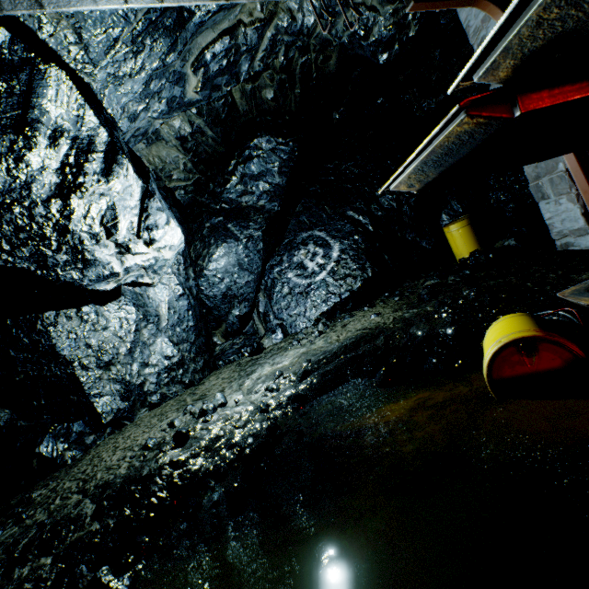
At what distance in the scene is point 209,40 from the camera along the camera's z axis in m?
4.97

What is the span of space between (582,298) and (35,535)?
21.8 ft

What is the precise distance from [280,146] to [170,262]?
504cm

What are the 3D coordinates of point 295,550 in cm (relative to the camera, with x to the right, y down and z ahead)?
(1, 192, 221)

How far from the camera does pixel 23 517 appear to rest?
372 cm

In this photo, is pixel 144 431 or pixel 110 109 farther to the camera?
pixel 144 431

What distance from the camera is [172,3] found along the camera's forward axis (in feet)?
7.48

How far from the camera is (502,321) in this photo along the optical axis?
348 centimetres

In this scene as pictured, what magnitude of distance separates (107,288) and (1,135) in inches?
96.4

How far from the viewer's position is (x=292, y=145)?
8.71m

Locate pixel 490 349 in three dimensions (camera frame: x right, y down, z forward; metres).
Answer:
(1.95, 0.55, 2.94)

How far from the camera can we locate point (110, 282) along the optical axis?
4508 millimetres

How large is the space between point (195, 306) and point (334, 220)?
16.5 feet

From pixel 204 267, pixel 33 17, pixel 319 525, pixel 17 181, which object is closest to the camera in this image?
pixel 319 525

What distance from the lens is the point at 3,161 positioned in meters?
2.54

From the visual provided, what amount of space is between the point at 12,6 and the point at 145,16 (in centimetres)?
244

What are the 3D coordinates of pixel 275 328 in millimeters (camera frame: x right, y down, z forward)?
(-570, 1014, 8891)

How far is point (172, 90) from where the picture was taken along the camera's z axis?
514cm

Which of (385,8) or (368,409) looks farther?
(385,8)

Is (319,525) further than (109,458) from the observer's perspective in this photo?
No

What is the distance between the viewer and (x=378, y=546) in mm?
1965

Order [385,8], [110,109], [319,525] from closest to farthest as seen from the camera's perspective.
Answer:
1. [319,525]
2. [110,109]
3. [385,8]

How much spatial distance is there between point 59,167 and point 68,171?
0.10 metres
